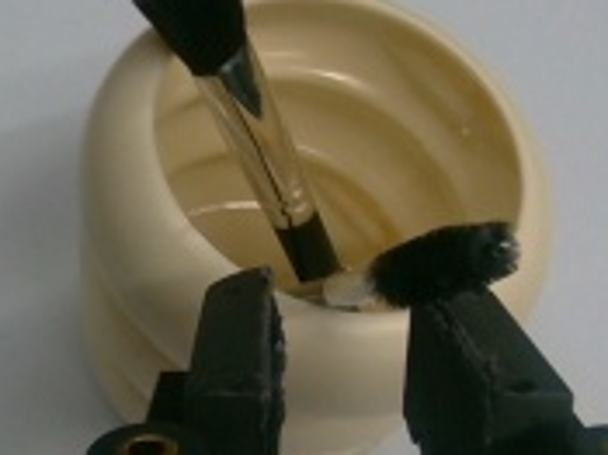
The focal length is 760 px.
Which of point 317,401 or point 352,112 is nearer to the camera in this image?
point 317,401

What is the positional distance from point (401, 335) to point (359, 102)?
0.267 ft

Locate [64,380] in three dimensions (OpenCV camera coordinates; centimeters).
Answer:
(-7.0, 4.5, 21.6)

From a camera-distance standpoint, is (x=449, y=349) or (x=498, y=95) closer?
(x=449, y=349)

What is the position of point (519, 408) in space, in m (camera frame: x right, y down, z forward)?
(0.022, 0.018, 0.076)

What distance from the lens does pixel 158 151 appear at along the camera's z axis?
0.479 feet

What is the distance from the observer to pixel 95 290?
0.558 feet

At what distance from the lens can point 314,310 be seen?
0.434 ft

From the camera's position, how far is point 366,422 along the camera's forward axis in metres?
0.153

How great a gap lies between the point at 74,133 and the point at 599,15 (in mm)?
243

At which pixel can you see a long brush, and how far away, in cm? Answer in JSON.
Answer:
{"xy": [227, 78], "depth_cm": 15.3}

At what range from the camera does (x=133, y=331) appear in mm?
159

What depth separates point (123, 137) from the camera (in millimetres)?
146

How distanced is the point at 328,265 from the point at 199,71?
0.202 ft

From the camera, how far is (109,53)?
27.7 cm

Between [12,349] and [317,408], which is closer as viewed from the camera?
[317,408]

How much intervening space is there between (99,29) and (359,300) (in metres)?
0.190

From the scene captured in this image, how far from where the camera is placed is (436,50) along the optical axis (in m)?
0.181
